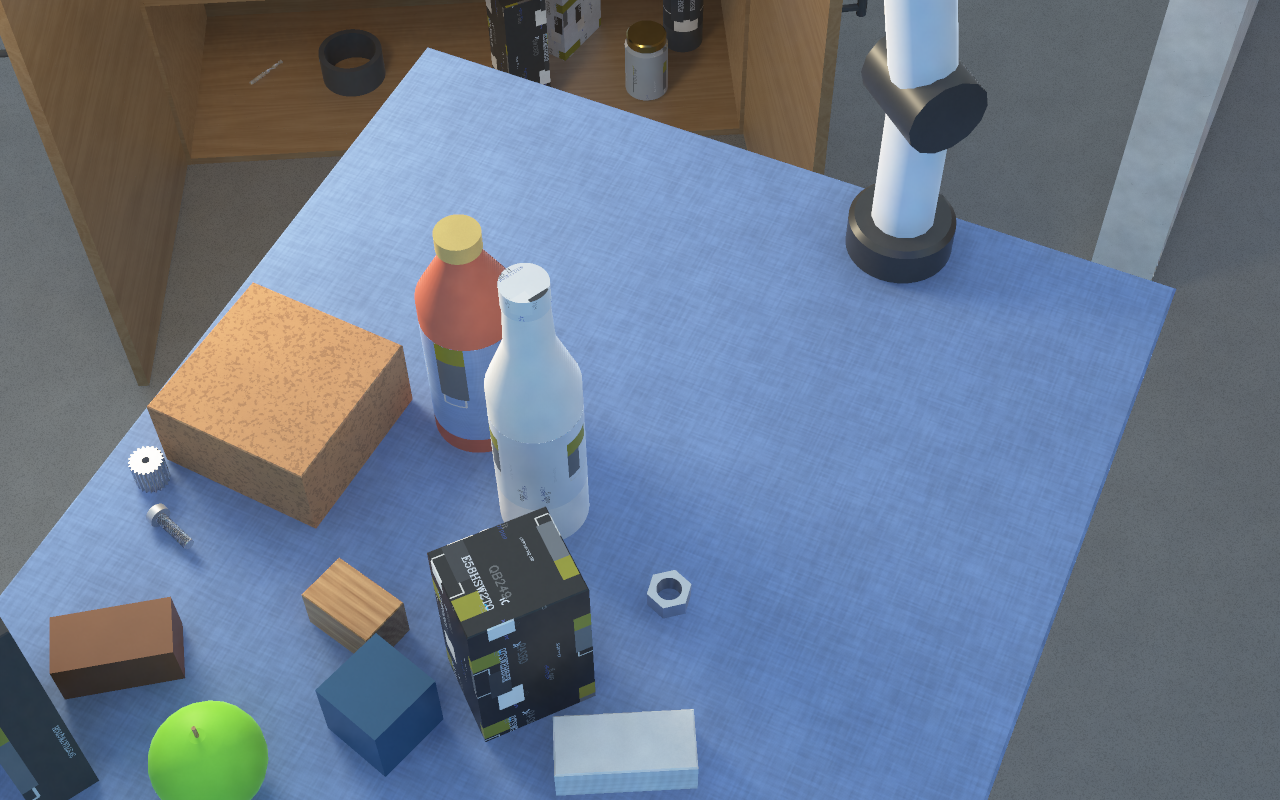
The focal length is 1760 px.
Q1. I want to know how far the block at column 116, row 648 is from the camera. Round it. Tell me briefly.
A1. 1.1 meters or so.

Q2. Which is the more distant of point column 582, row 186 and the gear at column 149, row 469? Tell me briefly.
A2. It would be point column 582, row 186.

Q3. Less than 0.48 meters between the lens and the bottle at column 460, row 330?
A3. no

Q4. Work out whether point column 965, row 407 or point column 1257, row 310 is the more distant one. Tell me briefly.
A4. Point column 1257, row 310 lies farther out.

